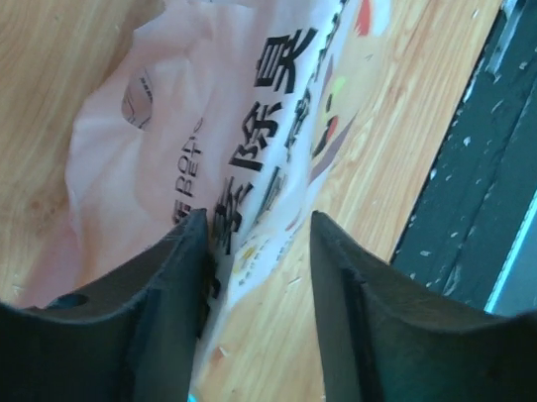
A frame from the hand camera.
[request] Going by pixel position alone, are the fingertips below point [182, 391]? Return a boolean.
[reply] False.
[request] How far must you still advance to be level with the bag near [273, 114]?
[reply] Looks like 0.013 m.
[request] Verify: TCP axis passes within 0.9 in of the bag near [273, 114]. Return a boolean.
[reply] false
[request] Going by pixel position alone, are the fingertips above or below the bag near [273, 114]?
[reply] In the camera image, the fingertips are below the bag near [273, 114].
